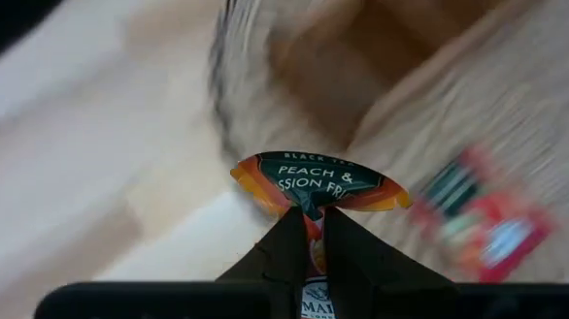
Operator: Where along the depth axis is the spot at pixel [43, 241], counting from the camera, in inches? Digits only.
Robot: 7.8
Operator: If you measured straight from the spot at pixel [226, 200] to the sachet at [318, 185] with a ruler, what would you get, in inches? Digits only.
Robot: 4.6
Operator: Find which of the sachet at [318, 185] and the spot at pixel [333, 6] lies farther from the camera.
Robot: spot at pixel [333, 6]
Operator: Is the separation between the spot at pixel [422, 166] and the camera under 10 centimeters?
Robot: No.
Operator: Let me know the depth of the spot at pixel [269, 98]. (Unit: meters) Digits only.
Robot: 0.226
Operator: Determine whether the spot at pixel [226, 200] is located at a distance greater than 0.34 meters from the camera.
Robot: No.
